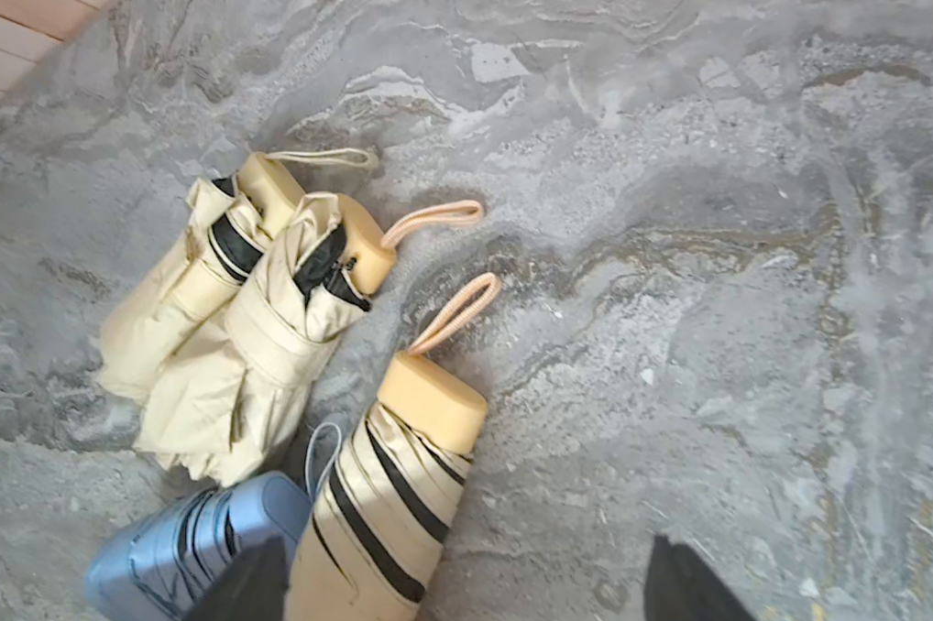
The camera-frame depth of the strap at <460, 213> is 320mm.
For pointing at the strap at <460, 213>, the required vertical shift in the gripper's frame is down.
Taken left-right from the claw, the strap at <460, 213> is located 8mm left.
